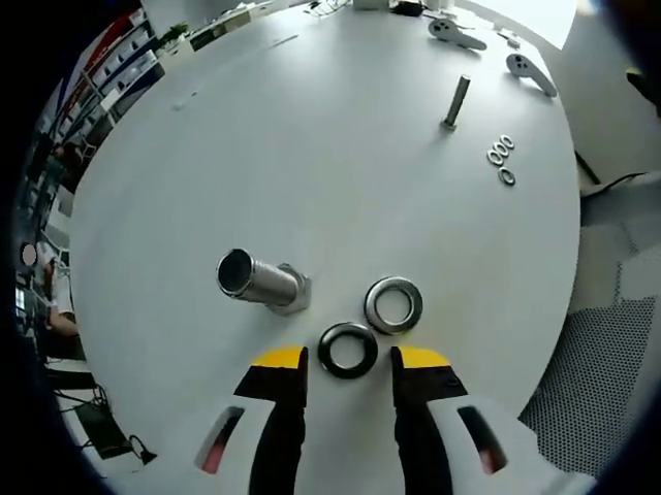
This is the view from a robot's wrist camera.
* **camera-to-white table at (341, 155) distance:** 165 mm
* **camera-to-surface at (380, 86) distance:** 196 mm
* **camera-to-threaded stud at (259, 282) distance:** 79 mm
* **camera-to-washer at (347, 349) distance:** 124 mm
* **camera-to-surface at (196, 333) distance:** 128 mm
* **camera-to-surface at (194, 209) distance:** 160 mm
